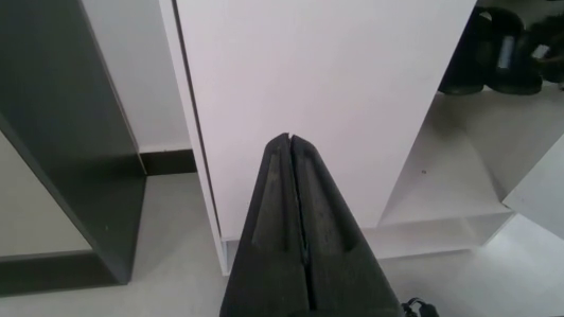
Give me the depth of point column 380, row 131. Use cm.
36.1 centimeters
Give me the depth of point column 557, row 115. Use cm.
43.4 centimeters
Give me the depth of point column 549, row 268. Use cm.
60.0 centimeters
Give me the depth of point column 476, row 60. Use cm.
41.8 centimeters
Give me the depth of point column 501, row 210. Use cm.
51.2 centimeters
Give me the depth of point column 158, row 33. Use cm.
50.7 centimeters
